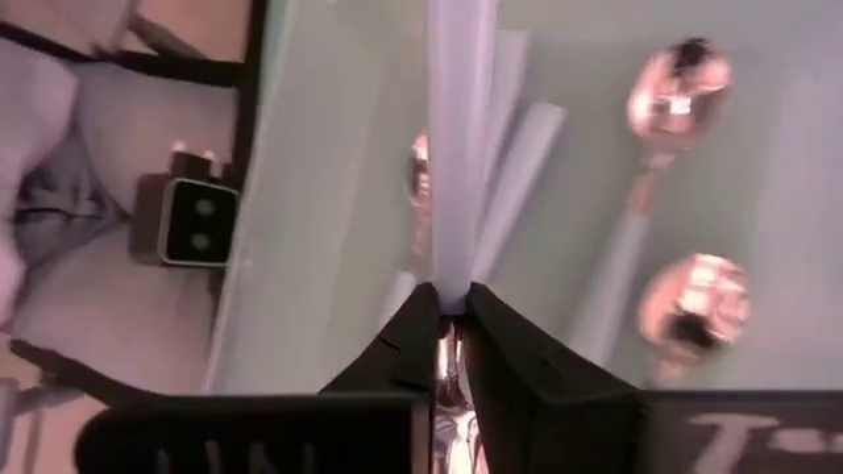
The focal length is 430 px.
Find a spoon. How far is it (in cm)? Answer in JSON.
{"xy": [682, 83], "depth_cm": 16.2}
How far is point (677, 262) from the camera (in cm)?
16.4
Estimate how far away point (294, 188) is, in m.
0.238
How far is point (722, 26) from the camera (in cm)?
16.5
